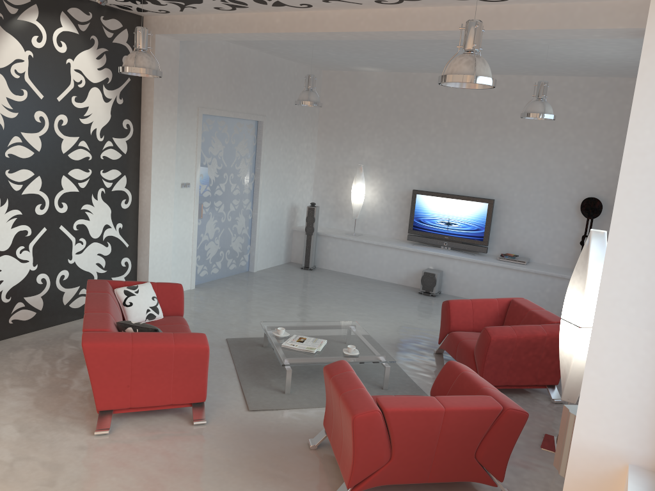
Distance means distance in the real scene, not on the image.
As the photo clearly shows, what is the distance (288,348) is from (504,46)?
4.24 m

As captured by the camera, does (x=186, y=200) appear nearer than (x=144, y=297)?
No

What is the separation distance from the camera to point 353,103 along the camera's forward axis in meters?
10.2

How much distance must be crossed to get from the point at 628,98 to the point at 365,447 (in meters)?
7.02

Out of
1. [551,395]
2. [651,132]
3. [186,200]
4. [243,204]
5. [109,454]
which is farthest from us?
[243,204]

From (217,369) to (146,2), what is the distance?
382 centimetres

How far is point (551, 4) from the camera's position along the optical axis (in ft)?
14.9

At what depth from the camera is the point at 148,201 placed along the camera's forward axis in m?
6.95

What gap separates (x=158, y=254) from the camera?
7.19 meters

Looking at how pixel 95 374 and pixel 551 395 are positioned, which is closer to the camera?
pixel 95 374

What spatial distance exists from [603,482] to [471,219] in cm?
724

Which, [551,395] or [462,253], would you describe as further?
[462,253]

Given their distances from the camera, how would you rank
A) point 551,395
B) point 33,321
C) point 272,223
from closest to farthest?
point 551,395 → point 33,321 → point 272,223

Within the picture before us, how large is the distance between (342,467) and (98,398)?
1.90 meters

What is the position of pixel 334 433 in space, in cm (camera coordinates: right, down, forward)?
(5, 132, 398)

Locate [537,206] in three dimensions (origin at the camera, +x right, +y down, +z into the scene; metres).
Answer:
(3.28, -0.61, 8.86)

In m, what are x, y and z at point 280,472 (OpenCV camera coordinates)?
(-0.32, 1.57, 3.90)

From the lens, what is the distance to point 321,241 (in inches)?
399

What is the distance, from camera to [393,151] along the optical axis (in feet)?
32.5

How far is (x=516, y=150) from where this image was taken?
8916mm

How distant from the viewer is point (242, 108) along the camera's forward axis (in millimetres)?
8515

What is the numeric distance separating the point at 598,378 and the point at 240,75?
23.9 feet

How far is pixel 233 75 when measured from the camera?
8.21 meters
